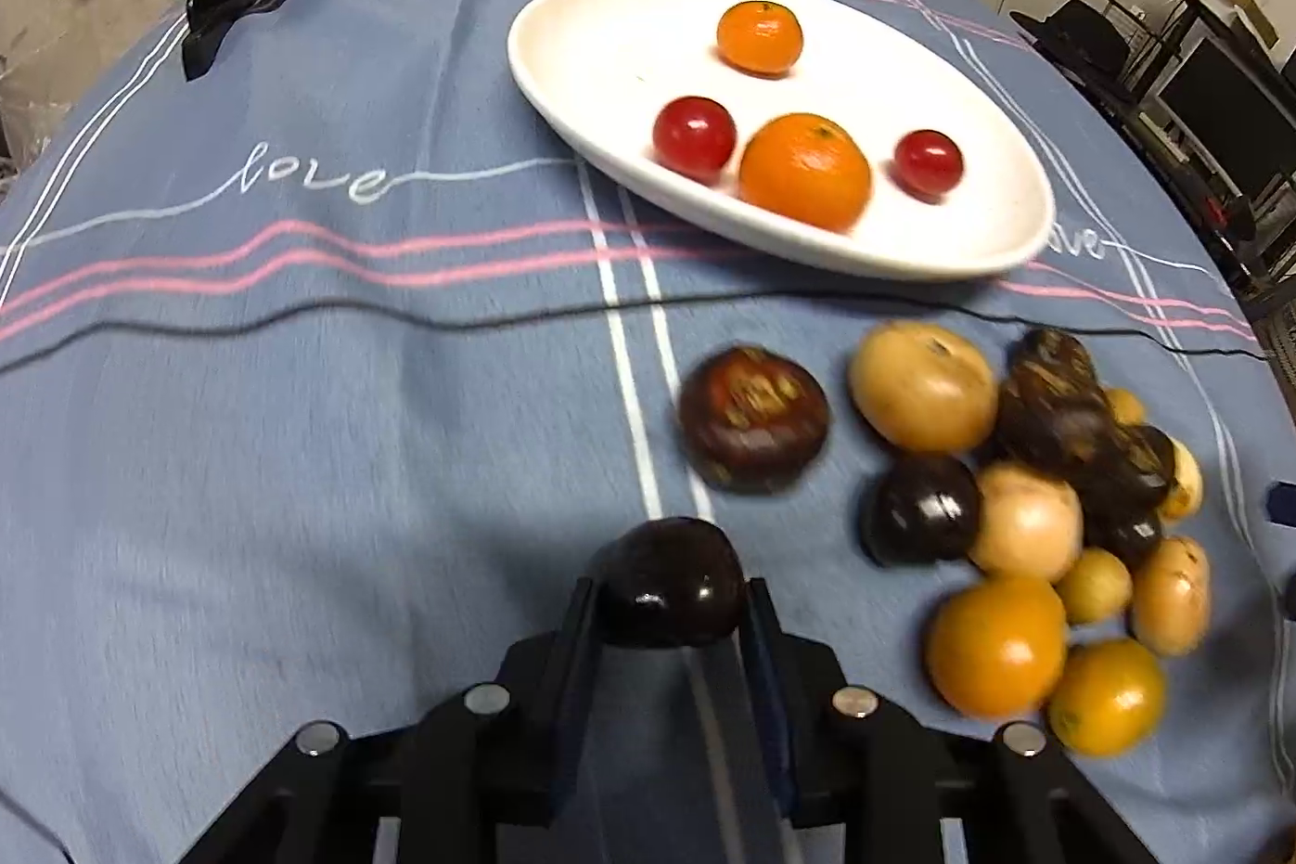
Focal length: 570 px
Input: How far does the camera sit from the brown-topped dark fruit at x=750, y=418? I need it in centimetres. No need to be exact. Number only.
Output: 14
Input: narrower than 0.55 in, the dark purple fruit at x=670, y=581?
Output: no
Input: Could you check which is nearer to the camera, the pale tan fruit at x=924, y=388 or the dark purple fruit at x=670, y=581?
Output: dark purple fruit
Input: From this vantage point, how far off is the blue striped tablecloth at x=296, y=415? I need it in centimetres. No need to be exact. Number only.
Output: 13
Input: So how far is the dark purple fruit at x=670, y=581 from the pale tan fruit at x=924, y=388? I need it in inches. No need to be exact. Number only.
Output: 3
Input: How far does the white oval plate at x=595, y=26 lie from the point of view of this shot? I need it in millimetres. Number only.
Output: 224
